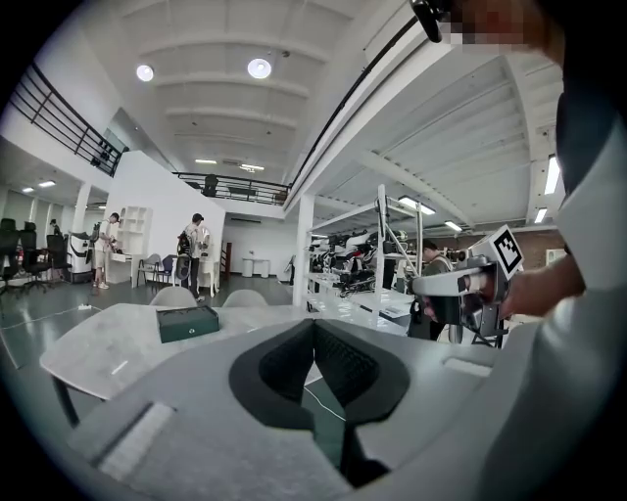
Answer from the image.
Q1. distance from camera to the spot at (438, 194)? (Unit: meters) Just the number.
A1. 2.644

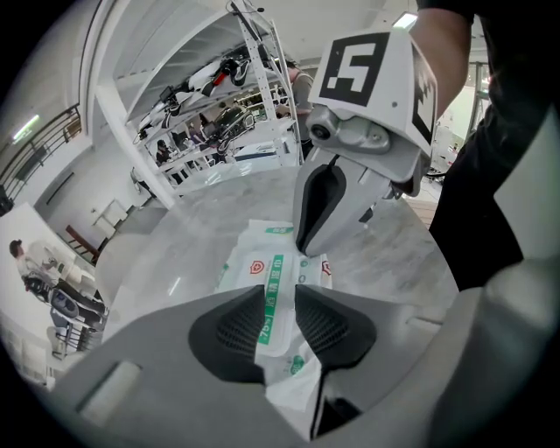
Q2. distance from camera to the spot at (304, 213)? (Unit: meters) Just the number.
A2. 0.135

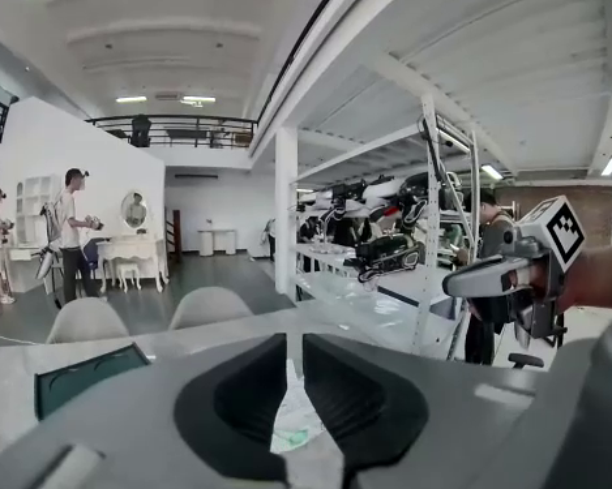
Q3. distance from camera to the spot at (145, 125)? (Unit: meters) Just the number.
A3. 3.751

